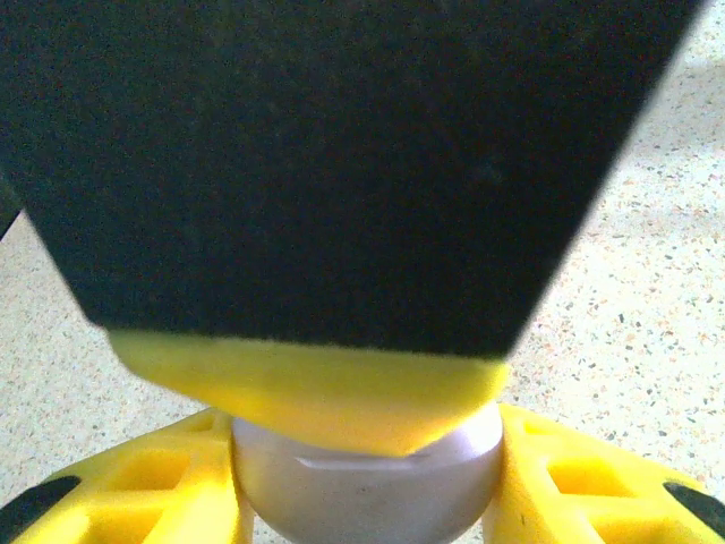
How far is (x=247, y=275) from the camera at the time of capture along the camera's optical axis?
1.44 inches

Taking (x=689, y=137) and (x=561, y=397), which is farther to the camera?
(x=689, y=137)

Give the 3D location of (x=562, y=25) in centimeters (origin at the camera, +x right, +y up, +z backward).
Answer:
(1.2, 1.5, -2.7)

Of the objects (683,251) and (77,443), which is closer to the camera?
(683,251)

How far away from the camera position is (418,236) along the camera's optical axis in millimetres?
34

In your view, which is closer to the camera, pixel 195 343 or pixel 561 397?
pixel 195 343

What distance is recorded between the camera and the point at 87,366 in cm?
37.3

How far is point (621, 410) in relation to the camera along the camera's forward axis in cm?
23.9

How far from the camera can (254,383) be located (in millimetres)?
43

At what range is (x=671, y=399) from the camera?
23.4 cm

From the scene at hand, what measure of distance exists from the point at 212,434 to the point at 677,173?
0.32 metres

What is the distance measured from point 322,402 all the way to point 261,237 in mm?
20

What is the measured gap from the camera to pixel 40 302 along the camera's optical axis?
427 mm

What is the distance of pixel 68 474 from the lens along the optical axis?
0.06 metres

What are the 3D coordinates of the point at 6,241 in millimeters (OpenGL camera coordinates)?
(-397, 33, -486)

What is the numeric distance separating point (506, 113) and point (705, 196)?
318mm

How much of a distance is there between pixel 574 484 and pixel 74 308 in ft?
1.50
